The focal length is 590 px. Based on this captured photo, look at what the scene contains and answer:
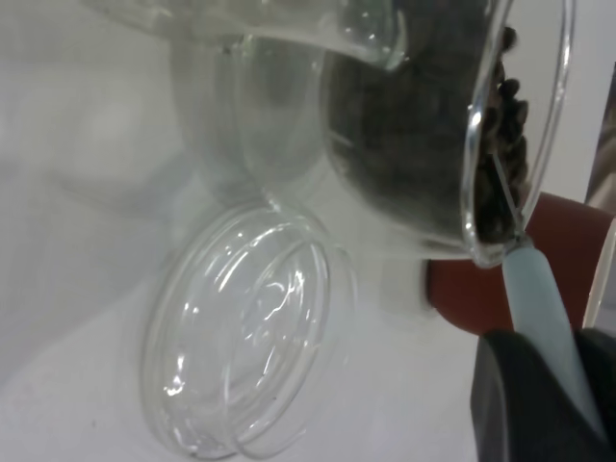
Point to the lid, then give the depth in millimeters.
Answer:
(245, 337), 212 millimeters

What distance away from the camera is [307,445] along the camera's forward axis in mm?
274

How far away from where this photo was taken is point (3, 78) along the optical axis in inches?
4.75

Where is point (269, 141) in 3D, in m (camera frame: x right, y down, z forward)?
(-0.015, -0.032, 0.198)

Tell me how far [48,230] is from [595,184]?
1.062 m

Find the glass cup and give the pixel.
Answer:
[414,144]

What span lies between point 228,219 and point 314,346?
90 mm

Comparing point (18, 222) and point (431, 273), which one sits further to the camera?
point (431, 273)

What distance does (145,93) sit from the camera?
0.498 feet

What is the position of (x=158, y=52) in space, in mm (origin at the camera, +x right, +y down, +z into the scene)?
(-40, -48, 153)

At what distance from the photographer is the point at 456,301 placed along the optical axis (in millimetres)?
341

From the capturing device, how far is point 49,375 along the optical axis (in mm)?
145

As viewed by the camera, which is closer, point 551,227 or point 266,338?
point 266,338

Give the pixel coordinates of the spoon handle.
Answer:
[537,308]

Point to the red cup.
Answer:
(567, 250)

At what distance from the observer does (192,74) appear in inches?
6.44

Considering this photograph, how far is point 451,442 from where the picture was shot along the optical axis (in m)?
0.506

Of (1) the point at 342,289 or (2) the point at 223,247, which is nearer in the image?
(2) the point at 223,247

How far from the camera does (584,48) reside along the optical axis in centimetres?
62.5

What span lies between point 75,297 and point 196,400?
6.6 centimetres

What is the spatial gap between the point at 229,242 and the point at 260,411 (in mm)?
78
